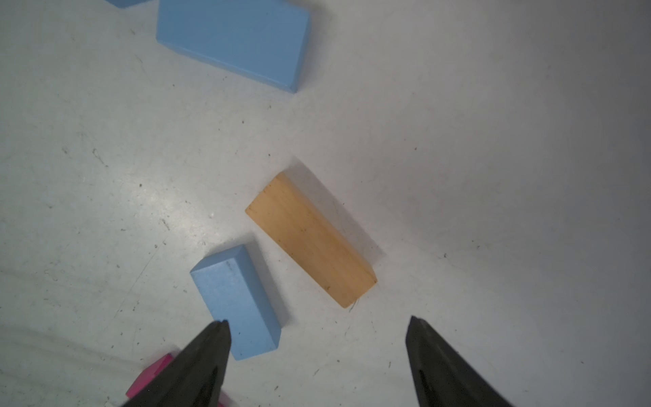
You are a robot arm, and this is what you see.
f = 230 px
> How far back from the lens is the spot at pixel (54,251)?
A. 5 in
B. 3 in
A. 5 in
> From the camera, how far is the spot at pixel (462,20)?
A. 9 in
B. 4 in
B. 4 in
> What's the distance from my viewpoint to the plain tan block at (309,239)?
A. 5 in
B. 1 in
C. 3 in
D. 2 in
A. 5 in
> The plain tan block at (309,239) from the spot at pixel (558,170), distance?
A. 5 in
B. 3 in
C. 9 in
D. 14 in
A. 5 in
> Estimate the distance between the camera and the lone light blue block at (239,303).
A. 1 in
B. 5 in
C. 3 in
B. 5 in
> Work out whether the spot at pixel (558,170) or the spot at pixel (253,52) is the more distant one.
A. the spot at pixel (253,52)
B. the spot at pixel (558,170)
B. the spot at pixel (558,170)
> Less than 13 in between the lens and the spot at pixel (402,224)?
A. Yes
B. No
A. Yes
